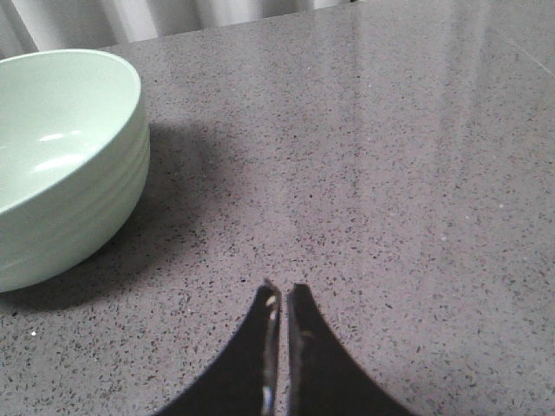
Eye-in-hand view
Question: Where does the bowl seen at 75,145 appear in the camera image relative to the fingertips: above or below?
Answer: Above

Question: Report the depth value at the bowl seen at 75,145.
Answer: 35.9 centimetres

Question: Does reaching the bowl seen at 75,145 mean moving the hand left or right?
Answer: Left

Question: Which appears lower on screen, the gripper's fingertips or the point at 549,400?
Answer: The point at 549,400

